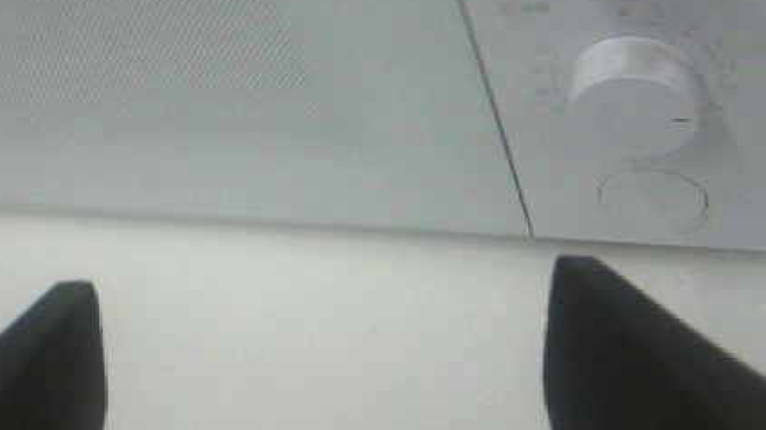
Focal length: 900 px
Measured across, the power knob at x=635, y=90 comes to 3.9 cm.
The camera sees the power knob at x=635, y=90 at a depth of 26.0 cm.
